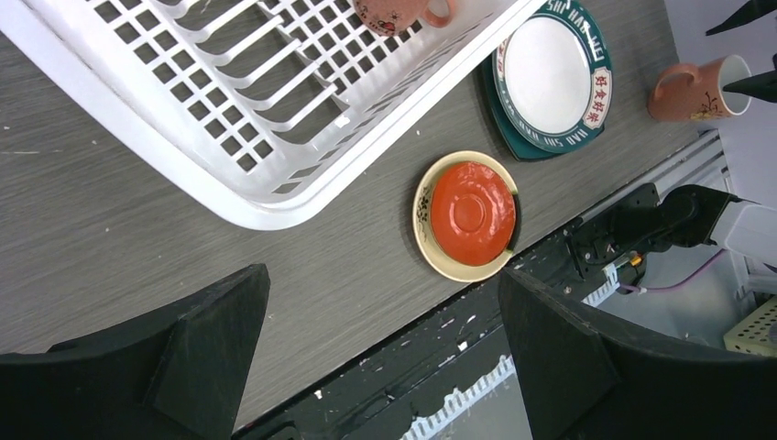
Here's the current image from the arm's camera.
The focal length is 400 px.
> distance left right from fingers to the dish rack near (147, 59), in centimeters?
Estimate: 20.3 cm left.
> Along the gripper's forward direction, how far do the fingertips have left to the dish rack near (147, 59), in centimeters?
The dish rack near (147, 59): 24.1 cm.
